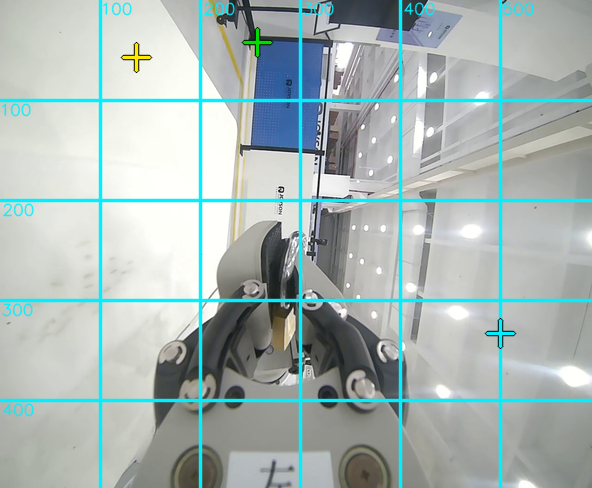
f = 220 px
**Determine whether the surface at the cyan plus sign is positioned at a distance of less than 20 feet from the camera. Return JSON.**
{"value": true}

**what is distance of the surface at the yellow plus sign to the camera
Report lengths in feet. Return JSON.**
{"value_ft": 0.7}

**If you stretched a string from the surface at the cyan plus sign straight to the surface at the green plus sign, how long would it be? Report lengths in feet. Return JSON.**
{"value_ft": 17.3}

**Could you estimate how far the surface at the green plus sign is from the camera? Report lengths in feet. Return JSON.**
{"value_ft": 8.7}

